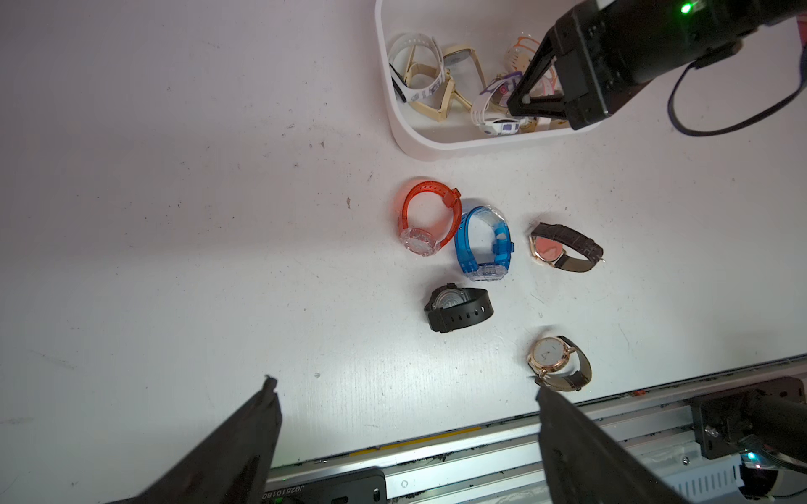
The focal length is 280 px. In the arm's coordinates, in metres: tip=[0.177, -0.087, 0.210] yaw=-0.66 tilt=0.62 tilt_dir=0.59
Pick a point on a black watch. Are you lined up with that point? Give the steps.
Black watch: at (458, 305)
Going straight down, the gripper lands at: (362, 323)
Offset right in the image ≈ 0.081 m
Offset up in the image ≈ 0.019 m
Image right, in the arm's axes = (cos(yaw), sin(yaw)) = (cos(-0.66), sin(-0.66)) = (0.790, -0.613)
Image up, in the arm's axes = (-sin(yaw), cos(yaw)) = (0.613, 0.790)
Move = offset right · image right + offset up · image up = 0.081 · (0.790, -0.613) + 0.019 · (0.613, 0.790) = (0.076, -0.035) m
Target = tip + move = (0.177, -0.087) + (0.076, -0.035) = (0.253, -0.122) m
Length of the move = √(0.076² + (-0.035)²) = 0.084 m
Lined up (within 0.02 m)? 0.084 ≥ 0.02, so no
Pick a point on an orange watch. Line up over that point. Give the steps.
Orange watch: at (430, 219)
Going straight down, the gripper lands at: (362, 323)
Offset right in the image ≈ 0.073 m
Offset up in the image ≈ 0.103 m
Image right, in the arm's axes = (cos(yaw), sin(yaw)) = (cos(-0.66), sin(-0.66)) = (0.790, -0.613)
Image up, in the arm's axes = (-sin(yaw), cos(yaw)) = (0.613, 0.790)
Move = offset right · image right + offset up · image up = 0.073 · (0.790, -0.613) + 0.103 · (0.613, 0.790) = (0.121, 0.037) m
Target = tip + move = (0.177, -0.087) + (0.121, 0.037) = (0.298, -0.050) m
Length of the move = √(0.121² + 0.037²) = 0.127 m
Lined up to begin with (within 0.02 m)? 0.127 ≥ 0.02, so no
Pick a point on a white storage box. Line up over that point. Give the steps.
White storage box: at (436, 146)
Going straight down, the gripper lands at: (362, 323)
Offset right in the image ≈ 0.061 m
Offset up in the image ≈ 0.155 m
Image right, in the arm's axes = (cos(yaw), sin(yaw)) = (cos(-0.66), sin(-0.66)) = (0.790, -0.613)
Image up, in the arm's axes = (-sin(yaw), cos(yaw)) = (0.613, 0.790)
Move = offset right · image right + offset up · image up = 0.061 · (0.790, -0.613) + 0.155 · (0.613, 0.790) = (0.143, 0.085) m
Target = tip + move = (0.177, -0.087) + (0.143, 0.085) = (0.320, -0.002) m
Length of the move = √(0.143² + 0.085²) = 0.166 m
Lined up to begin with (within 0.02 m)? 0.166 ≥ 0.02, so no
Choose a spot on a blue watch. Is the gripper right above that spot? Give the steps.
Blue watch: at (482, 240)
Going straight down, the gripper lands at: (362, 323)
Offset right in the image ≈ 0.137 m
Offset up in the image ≈ 0.083 m
Image right, in the arm's axes = (cos(yaw), sin(yaw)) = (cos(-0.66), sin(-0.66)) = (0.790, -0.613)
Image up, in the arm's axes = (-sin(yaw), cos(yaw)) = (0.613, 0.790)
Move = offset right · image right + offset up · image up = 0.137 · (0.790, -0.613) + 0.083 · (0.613, 0.790) = (0.159, -0.018) m
Target = tip + move = (0.177, -0.087) + (0.159, -0.018) = (0.336, -0.105) m
Length of the move = √(0.159² + (-0.018)²) = 0.160 m
Lined up (within 0.02 m)? 0.160 ≥ 0.02, so no
